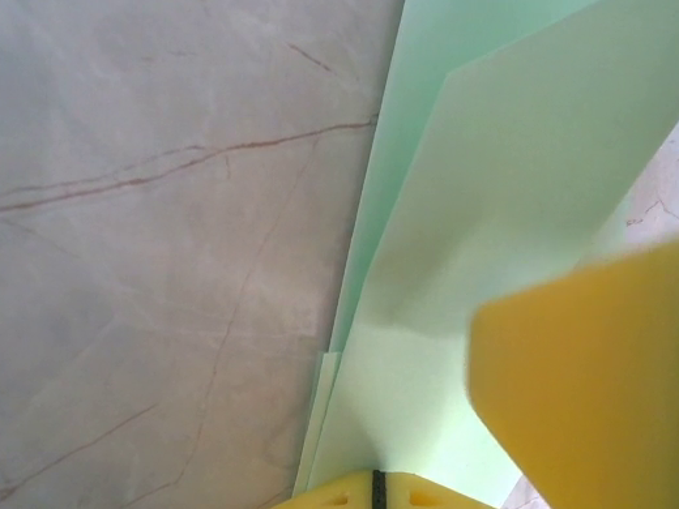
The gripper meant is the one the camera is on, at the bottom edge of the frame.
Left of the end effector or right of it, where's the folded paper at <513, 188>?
Right.

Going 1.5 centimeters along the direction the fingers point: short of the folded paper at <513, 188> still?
Yes.

